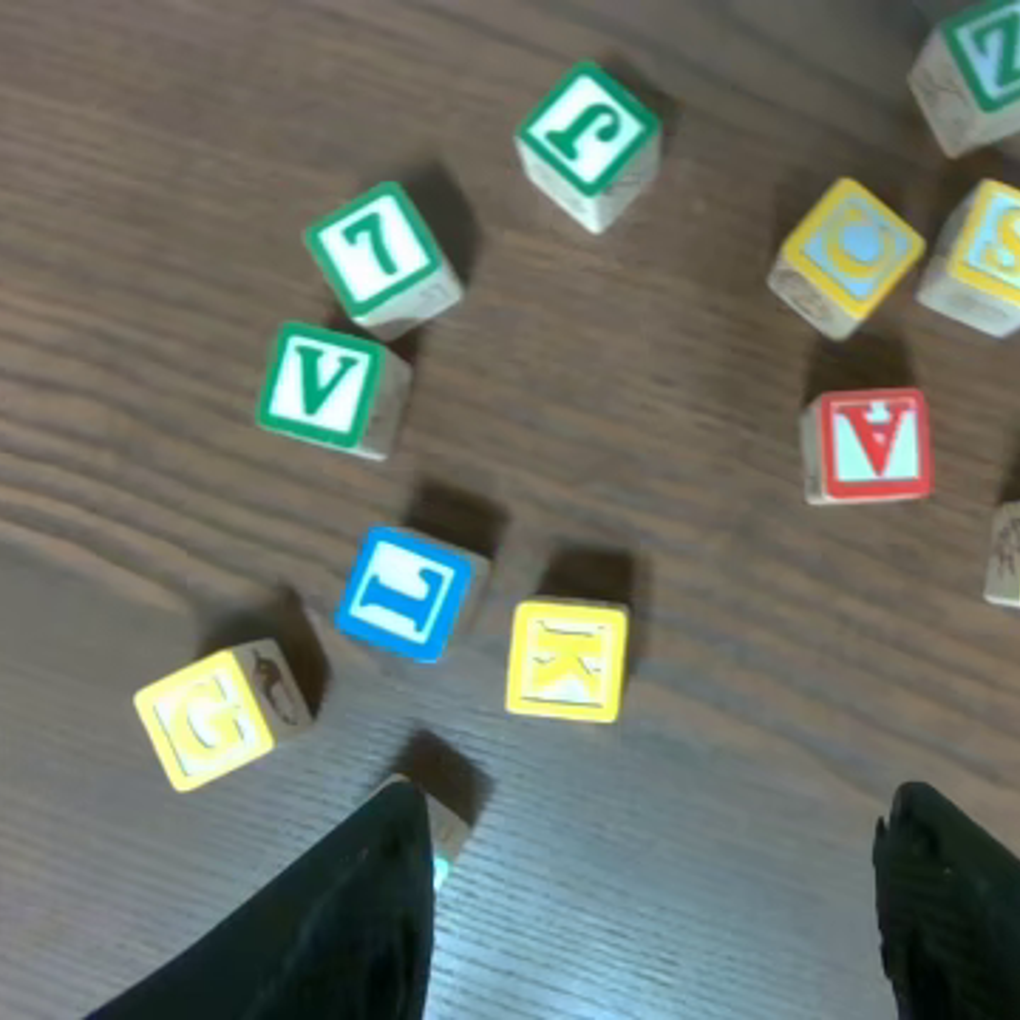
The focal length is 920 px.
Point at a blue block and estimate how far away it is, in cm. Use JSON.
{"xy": [409, 576], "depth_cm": 24.9}
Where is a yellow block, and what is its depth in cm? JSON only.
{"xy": [568, 655], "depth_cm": 24.8}
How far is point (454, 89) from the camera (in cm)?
28.5
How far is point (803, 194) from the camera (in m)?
0.284
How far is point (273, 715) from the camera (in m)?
0.254
